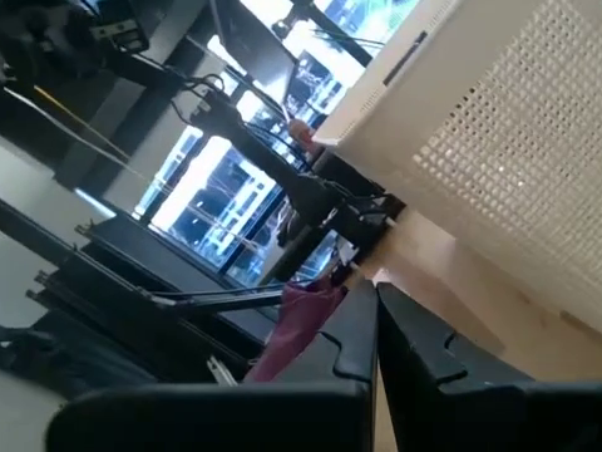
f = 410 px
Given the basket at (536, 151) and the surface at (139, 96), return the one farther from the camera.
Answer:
surface at (139, 96)
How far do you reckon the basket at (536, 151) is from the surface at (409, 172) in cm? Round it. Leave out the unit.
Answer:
5
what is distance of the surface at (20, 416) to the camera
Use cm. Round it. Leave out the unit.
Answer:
289
